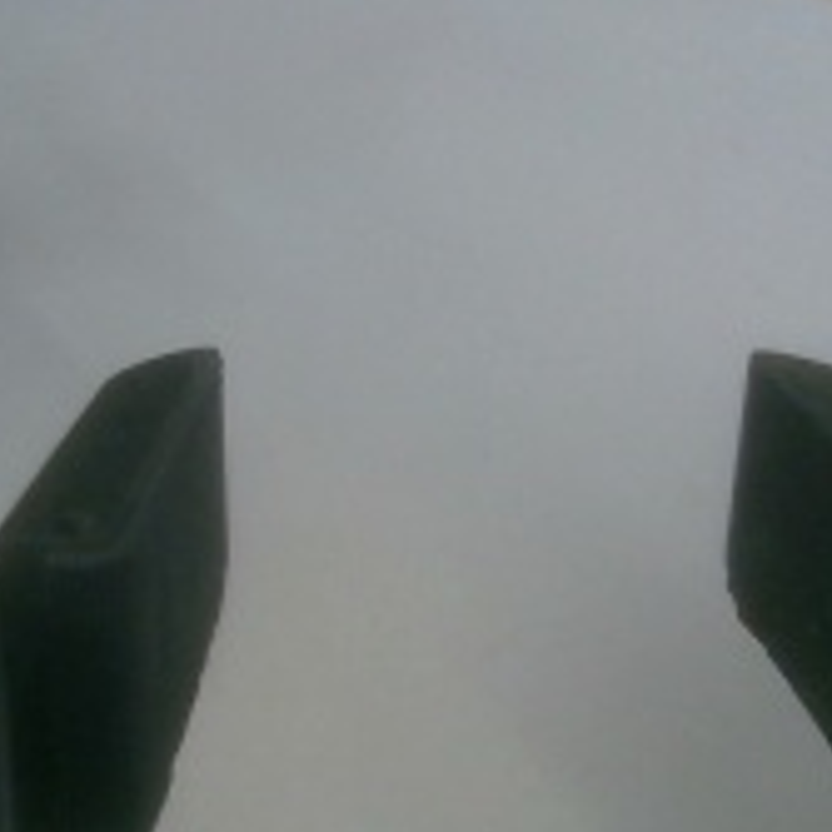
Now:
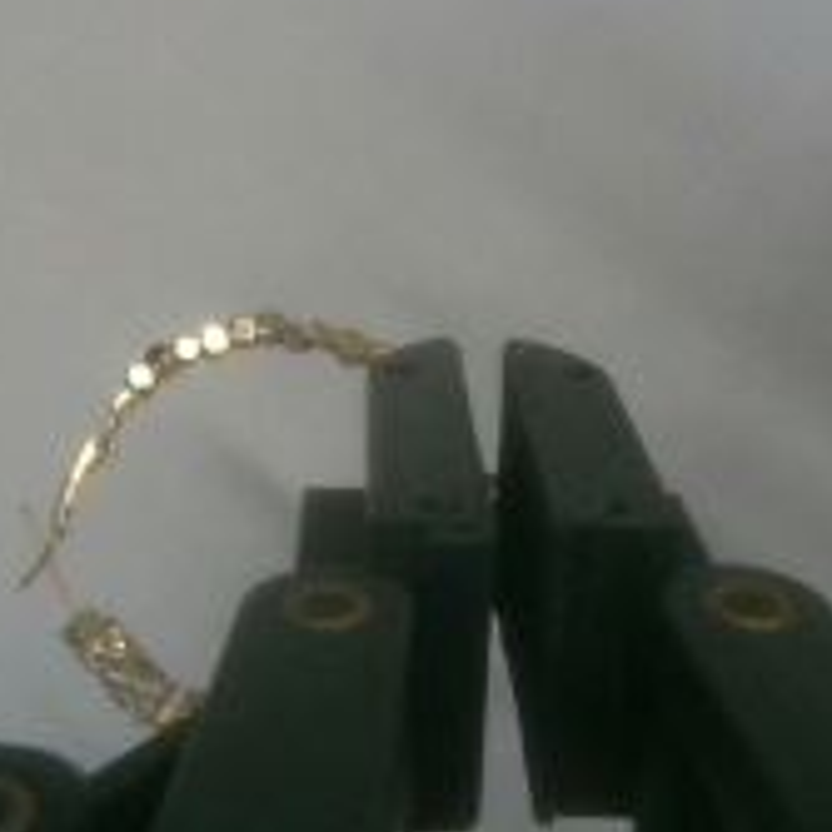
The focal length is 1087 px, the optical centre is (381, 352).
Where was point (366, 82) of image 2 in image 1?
[545, 791]
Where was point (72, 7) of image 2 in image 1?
[368, 717]
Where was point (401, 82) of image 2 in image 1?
[568, 793]
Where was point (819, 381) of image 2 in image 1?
out of view
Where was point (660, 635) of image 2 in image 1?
on the gripper
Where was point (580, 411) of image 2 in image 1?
on the gripper
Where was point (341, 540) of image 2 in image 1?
on the gripper
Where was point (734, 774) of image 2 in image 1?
on the gripper
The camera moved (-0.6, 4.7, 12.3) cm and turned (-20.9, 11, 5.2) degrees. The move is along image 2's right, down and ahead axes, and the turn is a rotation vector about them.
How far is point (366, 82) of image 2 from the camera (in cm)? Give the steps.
Match in image 1: (545, 791)
Lens distortion: small
Without the rotation = (545, 791) rotated by (20.9, -11, -5.2) degrees = (348, 364)
Parallax in y = 364 - 82 = 282 px
Pixels from centre = 364 - 352 = 12 px
Depth = (focal length * move down - pixels from centre * move ahead) / parallax = (1087 * 4.7 - 12 * 12.3) / 282 = (5108.9 - 147.6) / 282 = 4961.3 / 282 = 17.6 cm
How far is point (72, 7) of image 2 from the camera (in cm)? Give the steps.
Match in image 1: (368, 717)
Lens distortion: small
Without the rotation = (368, 717) rotated by (20.9, -11, -5.2) degrees = (175, 319)
Parallax in y = 319 - 7 = 312 px
Pixels from centre = 319 - 352 = -33 px
Depth = (focal length * move down - pixels from centre * move ahead) / parallax = (1087 * 4.7 - (-33) * 12.3) / 312 = (5108.9 - (-405.9)) / 312 = 5514.8 / 312 = 17.7 cm
